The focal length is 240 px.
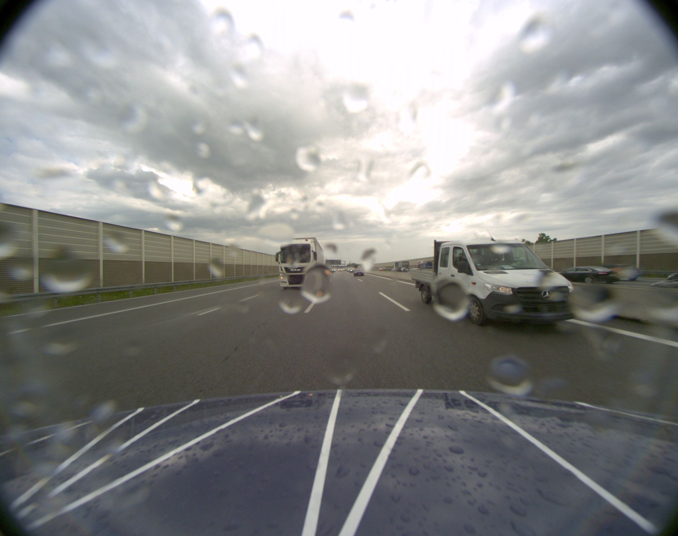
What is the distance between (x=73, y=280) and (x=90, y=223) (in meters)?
4.47

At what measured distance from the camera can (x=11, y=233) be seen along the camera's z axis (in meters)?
13.9

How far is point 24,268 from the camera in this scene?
1433 centimetres

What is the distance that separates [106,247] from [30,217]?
493 centimetres

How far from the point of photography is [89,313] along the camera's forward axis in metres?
9.96

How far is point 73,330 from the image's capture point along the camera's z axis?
710 cm

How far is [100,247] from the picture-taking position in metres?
18.8

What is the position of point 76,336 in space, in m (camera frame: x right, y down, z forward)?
(-7.02, 1.76, 6.33)

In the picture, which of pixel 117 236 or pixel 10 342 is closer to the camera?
pixel 10 342

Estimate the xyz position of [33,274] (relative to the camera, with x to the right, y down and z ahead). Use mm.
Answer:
(-18965, 243, 14690)

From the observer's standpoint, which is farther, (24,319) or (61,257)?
(61,257)

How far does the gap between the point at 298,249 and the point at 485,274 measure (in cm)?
1228

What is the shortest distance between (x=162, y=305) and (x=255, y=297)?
4382mm

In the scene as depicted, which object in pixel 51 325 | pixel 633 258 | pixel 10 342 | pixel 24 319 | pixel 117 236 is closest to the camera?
pixel 10 342

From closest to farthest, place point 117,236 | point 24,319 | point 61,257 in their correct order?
point 24,319, point 61,257, point 117,236

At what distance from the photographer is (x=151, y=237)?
2403cm

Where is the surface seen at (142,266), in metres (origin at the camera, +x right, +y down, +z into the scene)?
(-18.90, -0.41, 22.73)

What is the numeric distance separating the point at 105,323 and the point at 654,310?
50.3ft

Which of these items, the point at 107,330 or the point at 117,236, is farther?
the point at 117,236

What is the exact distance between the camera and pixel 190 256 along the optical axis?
99.3ft

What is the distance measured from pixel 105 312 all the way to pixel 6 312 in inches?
246

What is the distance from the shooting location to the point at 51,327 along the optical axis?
7703 mm

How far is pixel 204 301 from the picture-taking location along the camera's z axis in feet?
42.0
